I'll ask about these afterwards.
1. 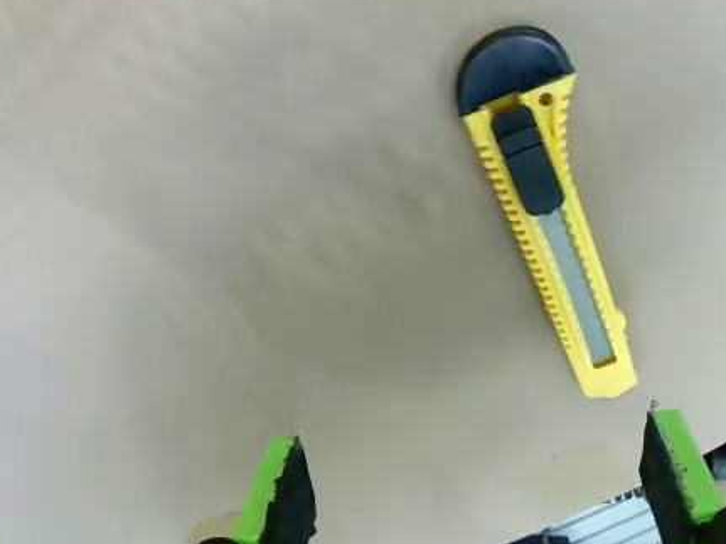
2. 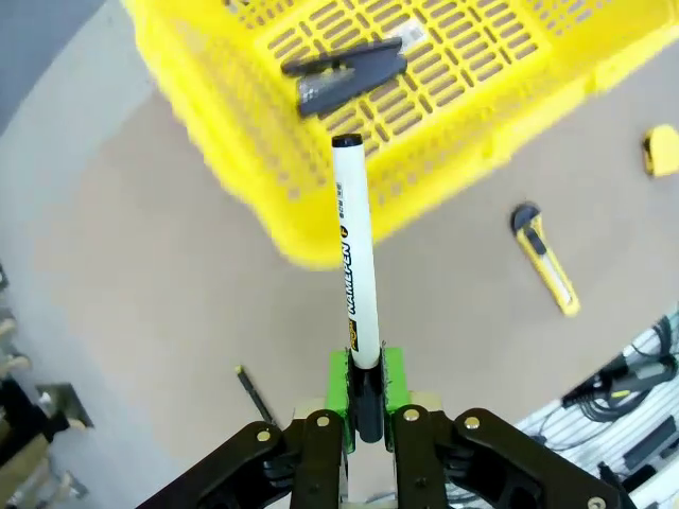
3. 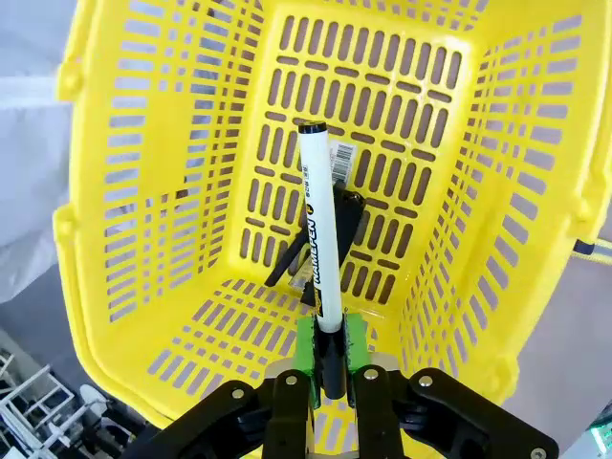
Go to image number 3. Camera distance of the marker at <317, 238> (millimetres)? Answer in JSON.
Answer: {"answer_mm": 122}
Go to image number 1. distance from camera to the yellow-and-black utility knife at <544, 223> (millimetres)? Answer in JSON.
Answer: {"answer_mm": 199}
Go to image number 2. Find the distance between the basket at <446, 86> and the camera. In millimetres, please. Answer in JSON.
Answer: {"answer_mm": 353}
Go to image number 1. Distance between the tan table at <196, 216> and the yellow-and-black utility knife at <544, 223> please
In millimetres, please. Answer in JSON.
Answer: {"answer_mm": 124}
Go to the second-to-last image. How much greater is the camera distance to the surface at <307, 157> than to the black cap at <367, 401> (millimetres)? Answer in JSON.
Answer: {"answer_mm": 174}
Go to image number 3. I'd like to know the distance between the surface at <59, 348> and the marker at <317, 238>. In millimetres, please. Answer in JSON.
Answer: {"answer_mm": 3160}
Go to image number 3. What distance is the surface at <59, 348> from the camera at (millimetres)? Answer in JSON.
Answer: {"answer_mm": 2297}
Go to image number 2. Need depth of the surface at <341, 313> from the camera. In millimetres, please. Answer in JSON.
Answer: {"answer_mm": 425}
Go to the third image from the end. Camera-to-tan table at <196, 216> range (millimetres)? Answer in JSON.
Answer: {"answer_mm": 218}
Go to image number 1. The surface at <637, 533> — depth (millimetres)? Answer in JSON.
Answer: {"answer_mm": 489}
